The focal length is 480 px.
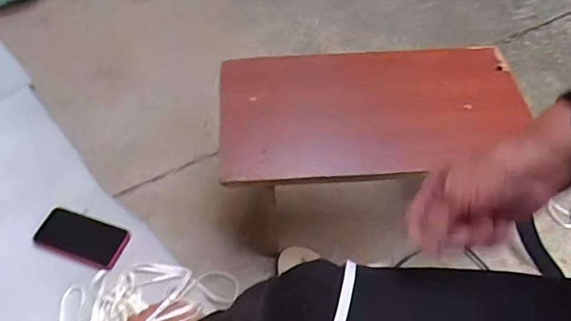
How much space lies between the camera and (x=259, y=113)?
0.718m

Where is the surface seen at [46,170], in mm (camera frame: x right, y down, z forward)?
(-480, 21, 955)

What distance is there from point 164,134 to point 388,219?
1.537ft

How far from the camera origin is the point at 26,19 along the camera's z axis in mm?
1318

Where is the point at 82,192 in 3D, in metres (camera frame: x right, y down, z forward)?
(-0.401, 0.064, 0.939)

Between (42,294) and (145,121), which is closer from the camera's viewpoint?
(42,294)

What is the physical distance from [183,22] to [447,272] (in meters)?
1.176

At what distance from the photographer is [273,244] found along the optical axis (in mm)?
900

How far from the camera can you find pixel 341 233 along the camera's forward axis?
913mm

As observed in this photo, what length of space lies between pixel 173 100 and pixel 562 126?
39.88 inches

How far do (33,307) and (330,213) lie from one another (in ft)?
1.757

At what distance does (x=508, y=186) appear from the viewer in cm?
34.1

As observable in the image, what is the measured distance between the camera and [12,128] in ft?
3.110

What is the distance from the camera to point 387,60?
0.791m

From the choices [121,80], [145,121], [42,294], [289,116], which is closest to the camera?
[289,116]

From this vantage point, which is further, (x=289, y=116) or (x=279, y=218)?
(x=279, y=218)

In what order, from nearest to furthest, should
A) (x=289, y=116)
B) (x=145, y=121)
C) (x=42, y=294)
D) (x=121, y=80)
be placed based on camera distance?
(x=289, y=116), (x=42, y=294), (x=145, y=121), (x=121, y=80)

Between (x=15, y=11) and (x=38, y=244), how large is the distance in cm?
76.8

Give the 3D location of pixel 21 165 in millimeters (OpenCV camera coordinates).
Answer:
(-529, 11, 953)

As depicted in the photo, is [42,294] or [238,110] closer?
[238,110]

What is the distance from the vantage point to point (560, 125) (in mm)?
330

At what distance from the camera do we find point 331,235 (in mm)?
910

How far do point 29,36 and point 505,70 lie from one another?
48.09 inches
